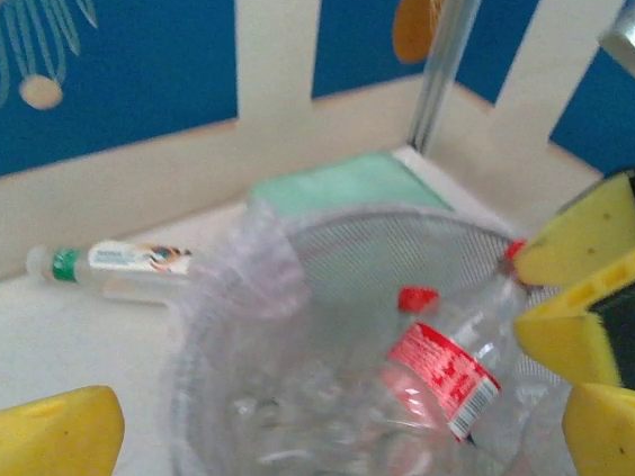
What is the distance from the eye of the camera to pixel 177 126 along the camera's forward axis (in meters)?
0.594

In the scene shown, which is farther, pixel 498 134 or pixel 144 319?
pixel 498 134

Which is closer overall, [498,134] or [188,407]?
[188,407]

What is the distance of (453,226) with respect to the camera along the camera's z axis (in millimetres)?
304

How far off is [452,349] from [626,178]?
0.383 ft

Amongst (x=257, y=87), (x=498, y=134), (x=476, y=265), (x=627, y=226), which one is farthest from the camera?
(x=498, y=134)

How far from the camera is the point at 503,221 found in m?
0.798

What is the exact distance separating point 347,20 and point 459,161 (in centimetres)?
36.0

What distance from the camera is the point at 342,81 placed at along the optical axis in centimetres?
71.2

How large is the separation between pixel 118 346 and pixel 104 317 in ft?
0.153

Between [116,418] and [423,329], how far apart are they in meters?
0.185

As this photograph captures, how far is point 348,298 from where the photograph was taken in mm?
324

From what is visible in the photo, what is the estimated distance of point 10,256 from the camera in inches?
22.45

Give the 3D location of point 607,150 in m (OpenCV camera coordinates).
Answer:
(0.424, -0.128, 0.628)

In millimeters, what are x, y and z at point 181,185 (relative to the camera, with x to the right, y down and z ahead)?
(-199, -78, 658)

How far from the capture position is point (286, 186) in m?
0.604

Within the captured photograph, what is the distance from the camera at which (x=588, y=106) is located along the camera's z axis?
63.0 cm

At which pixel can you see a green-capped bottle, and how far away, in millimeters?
[114, 261], 520 millimeters
